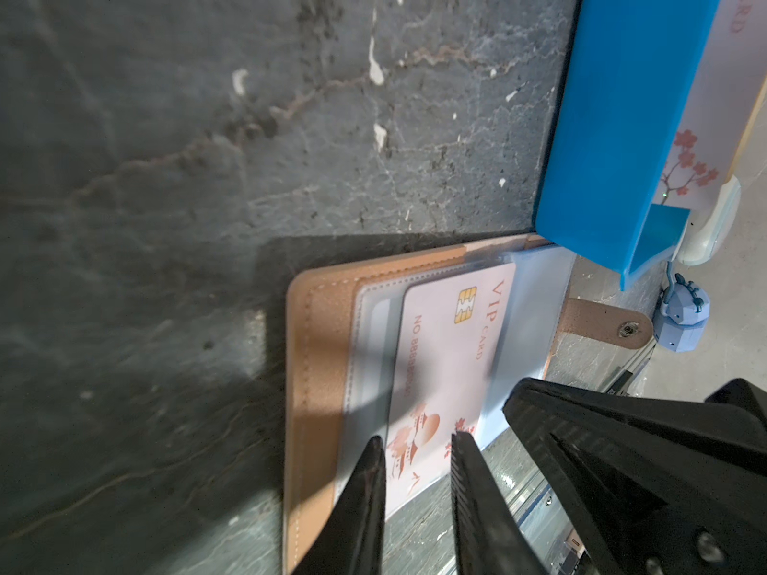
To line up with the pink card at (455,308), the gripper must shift right.
